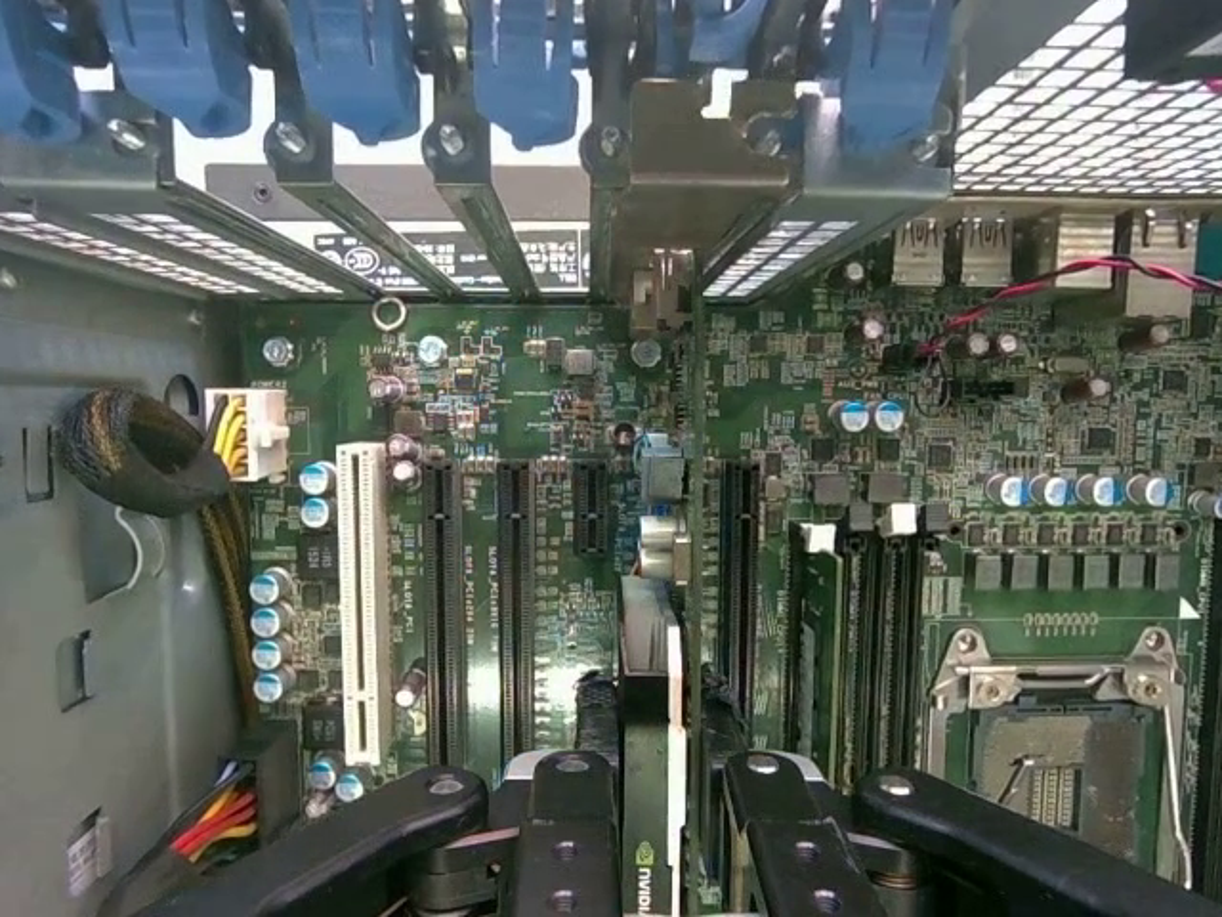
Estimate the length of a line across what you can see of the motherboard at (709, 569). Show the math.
Actual span ≈ 27.4 cm
Edge pixels: (253, 554), (1209, 587)
Span in the image = √((1209 − 253)² + (587 − 554)²) = 957 px
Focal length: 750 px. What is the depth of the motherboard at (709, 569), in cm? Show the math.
Distance from the camera = focal length × actual span ÷ span in the image = 750 × 27.4 ÷ 957 = 21.5 cm
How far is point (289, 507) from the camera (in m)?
0.207
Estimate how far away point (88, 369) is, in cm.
15.3
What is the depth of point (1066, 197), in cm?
17.0
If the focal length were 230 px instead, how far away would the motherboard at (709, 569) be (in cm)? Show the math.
Distance from the camera = focal length × actual span ÷ span in the image = 230 × 27.4 ÷ 957 = 6.6 cm
